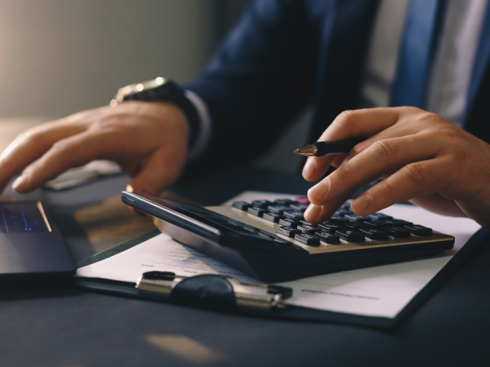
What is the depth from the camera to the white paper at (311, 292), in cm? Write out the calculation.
Edges: (77, 275), (478, 224)
Actual size across the line of sight: about 29.9 cm
Size in pixels = sqrt((478 - 77)^2 + (275 - 224)^2) = 404 px
Focal length: about 480 px
Distance = focal length * actual size / size in pixels = 480 * 29.9 / 404 = 35.5 cm
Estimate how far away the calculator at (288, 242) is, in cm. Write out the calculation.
Edges: (158, 228), (454, 238)
Actual size across the line of sight: about 23.3 cm
Size in pixels = sqrt((454 - 158)^2 + (238 - 228)^2) = 296 px
Distance = focal length * actual size / size in pixels = 480 * 23.3 / 296 = 37.8 cm
